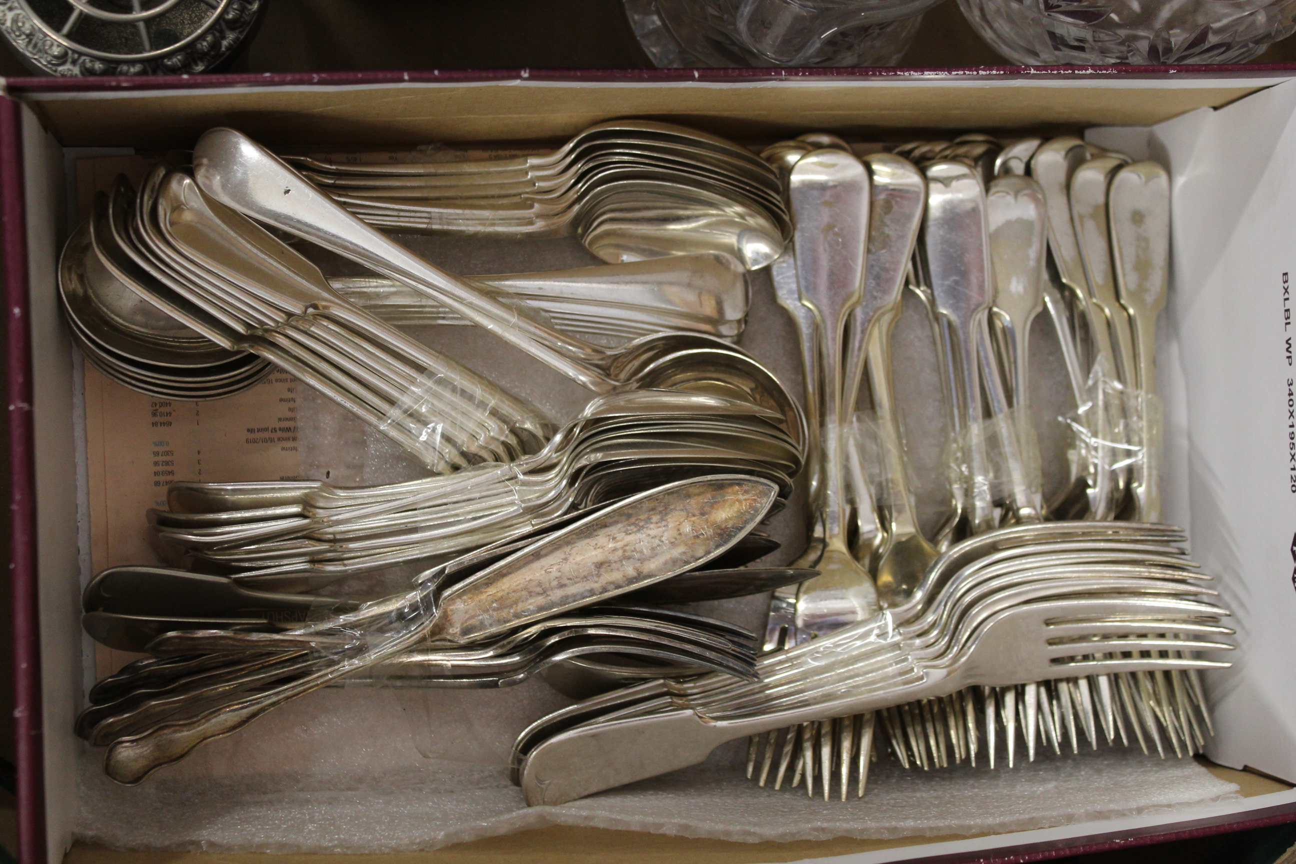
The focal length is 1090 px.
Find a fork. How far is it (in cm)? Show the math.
Pixel: (868, 685)
Opposite edges: (521, 773), (1226, 613)
Apparent span = sqrt((1226 - 521)^2 + (773 - 613)^2) = 723 px
Actual span ≈ 20.3 cm
Distance from the camera = focal length * actual span / apparent span = 1090 * 20.3 / 723 = 30.6 cm
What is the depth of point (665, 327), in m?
0.317
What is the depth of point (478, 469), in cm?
30.1
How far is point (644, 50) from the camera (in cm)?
35.5
